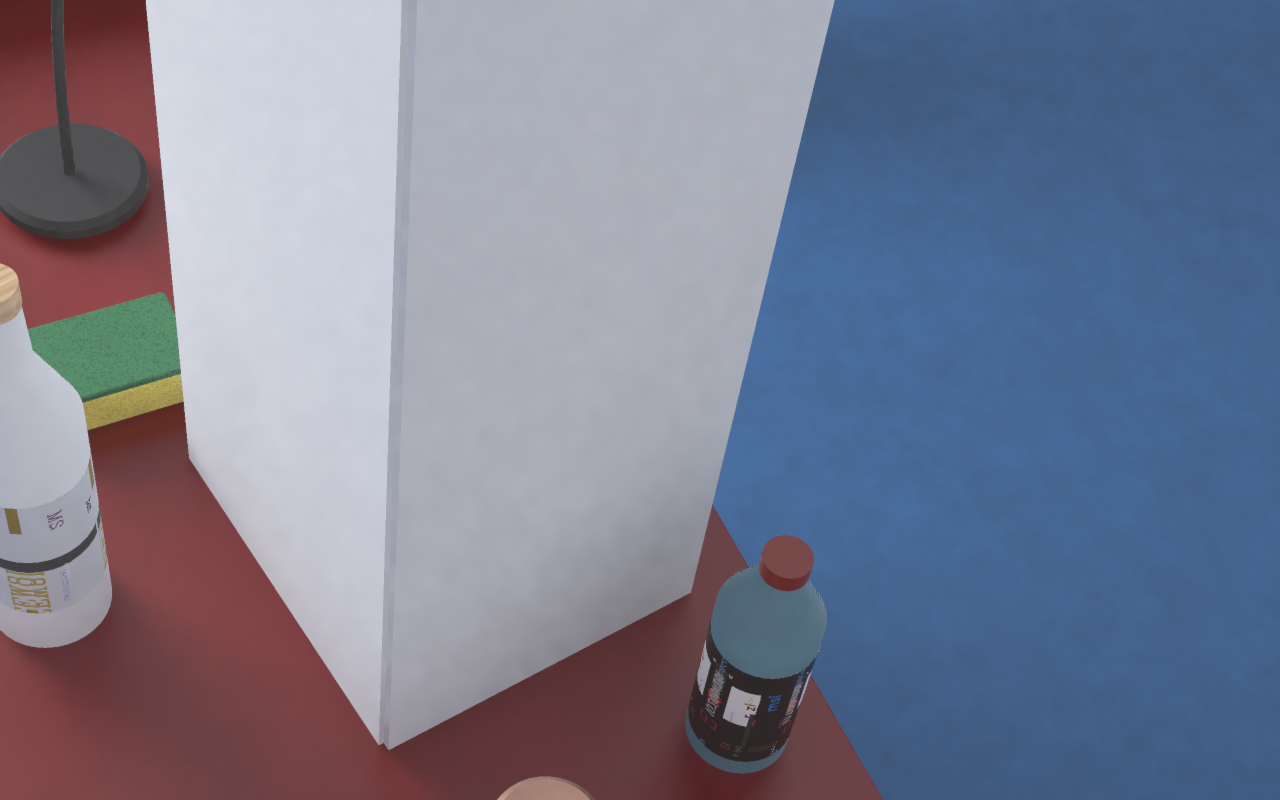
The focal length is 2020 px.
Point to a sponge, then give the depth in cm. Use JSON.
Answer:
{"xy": [116, 358], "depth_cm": 138.2}

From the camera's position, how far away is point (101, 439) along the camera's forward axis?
138.3 cm

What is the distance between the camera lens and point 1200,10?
3.23 m

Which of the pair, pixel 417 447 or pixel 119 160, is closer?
pixel 417 447

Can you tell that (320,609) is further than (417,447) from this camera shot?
Yes

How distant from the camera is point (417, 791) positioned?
4.081 feet

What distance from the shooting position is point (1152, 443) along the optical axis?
2648 mm

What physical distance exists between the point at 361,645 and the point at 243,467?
0.15 meters

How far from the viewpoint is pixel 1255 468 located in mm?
2642

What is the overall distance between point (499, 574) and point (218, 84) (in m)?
0.33

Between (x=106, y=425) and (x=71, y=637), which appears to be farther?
(x=106, y=425)

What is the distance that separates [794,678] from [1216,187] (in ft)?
6.53

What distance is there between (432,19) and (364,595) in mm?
446

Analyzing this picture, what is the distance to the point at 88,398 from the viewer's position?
1.36 m

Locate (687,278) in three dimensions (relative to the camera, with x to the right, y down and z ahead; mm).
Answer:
(25, -64, 1068)

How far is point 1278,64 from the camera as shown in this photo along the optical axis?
3.17 meters

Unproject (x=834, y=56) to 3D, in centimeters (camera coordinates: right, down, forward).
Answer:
(29.5, -52.1, 306.2)

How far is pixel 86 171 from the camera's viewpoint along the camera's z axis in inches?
59.62
